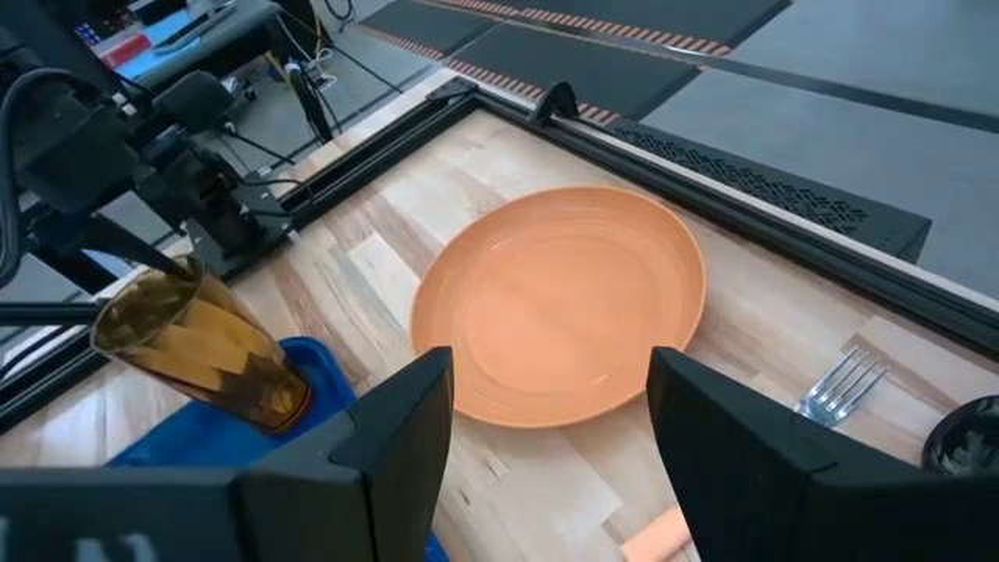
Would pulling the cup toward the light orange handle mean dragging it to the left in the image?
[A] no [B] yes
[A] no
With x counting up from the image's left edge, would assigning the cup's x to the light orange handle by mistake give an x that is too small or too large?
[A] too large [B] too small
[B] too small
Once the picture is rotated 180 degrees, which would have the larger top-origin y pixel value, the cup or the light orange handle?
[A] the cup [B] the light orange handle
[A] the cup
